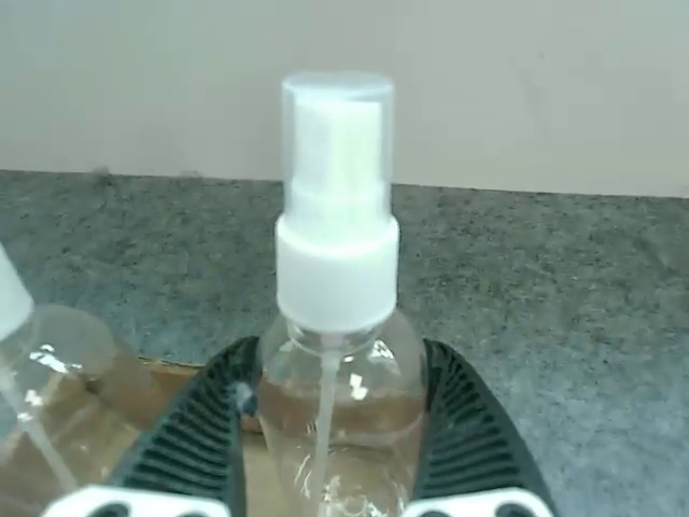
So how far away from us is the upright capped bottle near (336, 367) in this picture? Roughly is fine.

10 cm

So how far away from us is the point at (253, 134) in this picture? Roughly is fine.

28 cm

So how far away from us is the point at (314, 366) in this picture? Roughly is fine.

10 cm

So how far away from us is the point at (103, 128) in this picture? Roughly is fine.

29 cm

So how far away from us is the point at (176, 283) in this picture? Roughly is fine.

24 cm

So how far away from us is the point at (425, 166) in this picture? Roughly is fine.

27 cm

Now find how far the point at (425, 166) is from the upright capped bottle near (336, 367). Roughly is fine.

20 cm

